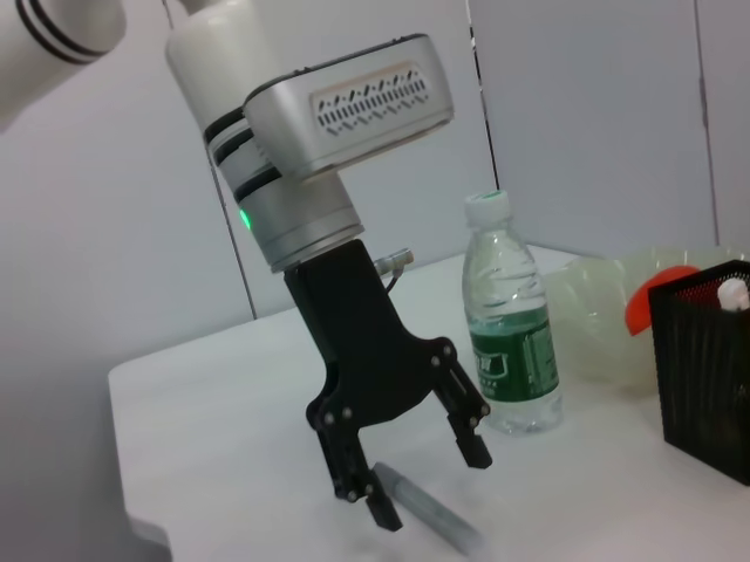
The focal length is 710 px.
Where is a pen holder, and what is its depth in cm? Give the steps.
Pixel: (703, 350)
Endpoints: (698, 272), (698, 459)
Size in the image = 459 - 272 = 187 px
Physical size ≈ 12.0 cm
Distance from the camera = focal length * physical size / size in the image = 710 * 12.0 / 187 = 45.6 cm
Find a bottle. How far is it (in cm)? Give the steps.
Pixel: (512, 340)
Endpoints: (488, 193), (525, 433)
Size in the image = sqrt((525 - 488)^2 + (433 - 193)^2) = 243 px
Physical size ≈ 18.2 cm
Distance from the camera = focal length * physical size / size in the image = 710 * 18.2 / 243 = 53.2 cm
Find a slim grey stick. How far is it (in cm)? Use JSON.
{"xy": [431, 514], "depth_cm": 44.7}
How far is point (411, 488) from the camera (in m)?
0.474
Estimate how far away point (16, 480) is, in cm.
89.7
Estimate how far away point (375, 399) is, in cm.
37.8
